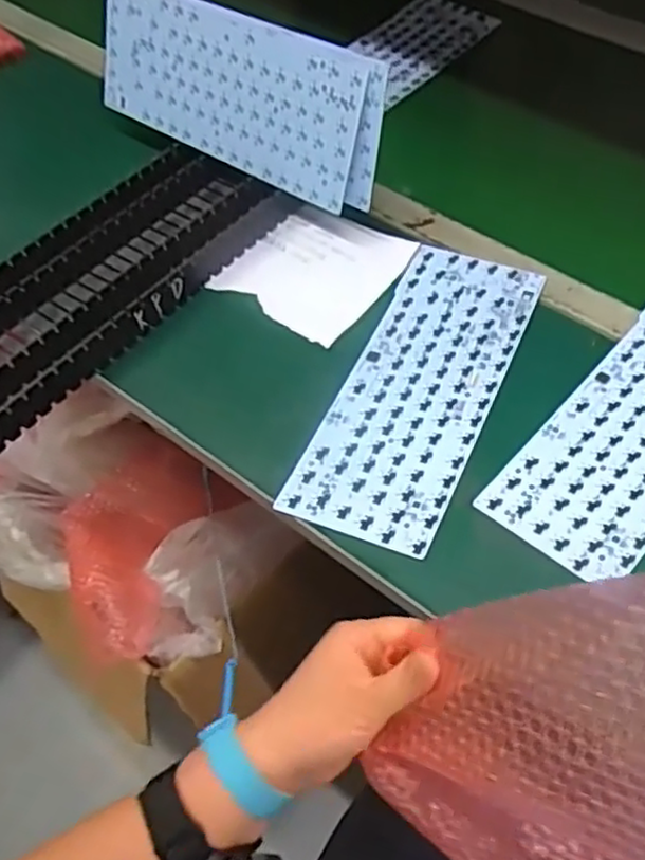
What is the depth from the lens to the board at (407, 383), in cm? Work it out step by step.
Edge pixels: (471, 257), (347, 536)
True size across the line of sight ≈ 25.1 cm
Apparent size = sqrt((471 - 347)^2 + (536 - 257)^2) = 305 px
Focal length ≈ 740 px
Depth = focal length * true size / apparent size = 740 * 25.1 / 305 = 60.9 cm
